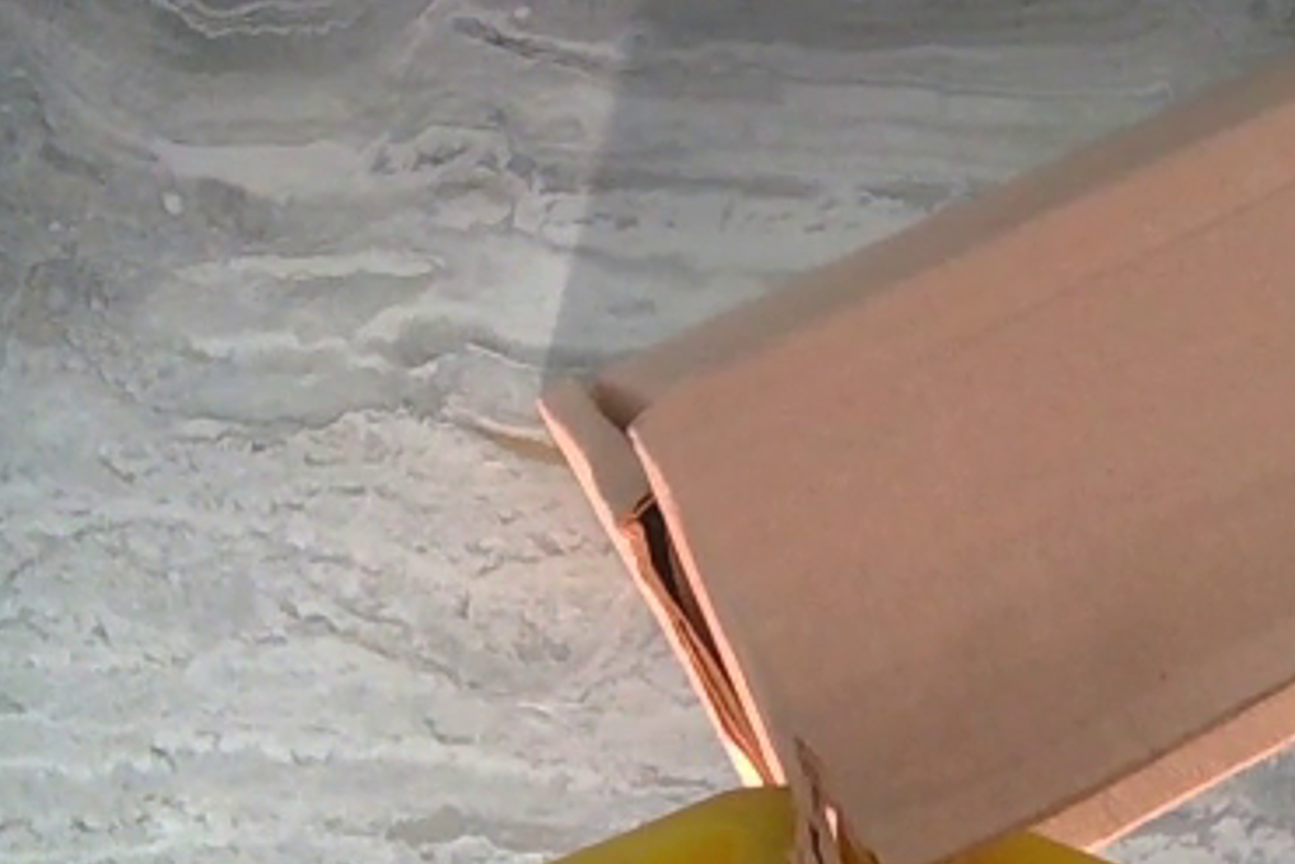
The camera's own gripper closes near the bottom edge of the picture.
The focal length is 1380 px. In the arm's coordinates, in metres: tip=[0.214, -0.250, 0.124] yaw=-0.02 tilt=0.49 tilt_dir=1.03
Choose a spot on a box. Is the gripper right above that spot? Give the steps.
Box: at (1013, 526)
Where the gripper would land: (619, 565)
Offset right in the image ≈ 0.017 m
Offset up in the image ≈ 0.021 m
Image right, in the arm's axes = (cos(yaw), sin(yaw)) = (cos(-0.02), sin(-0.02)) = (1.000, -0.020)
Image up, in the arm's axes = (-sin(yaw), cos(yaw)) = (0.020, 1.000)
Move = offset right × image right + offset up × image up = 0.017 × (1.000, -0.020) + 0.021 × (0.020, 1.000) = (0.017, 0.021) m
New position = tip + move = (0.214, -0.250) + (0.017, 0.021) = (0.231, -0.229) m
Length of the move = √(0.017² + 0.021²) = 0.027 m
Lined up (within 0.02 m)? 0.027 ≥ 0.02, so no
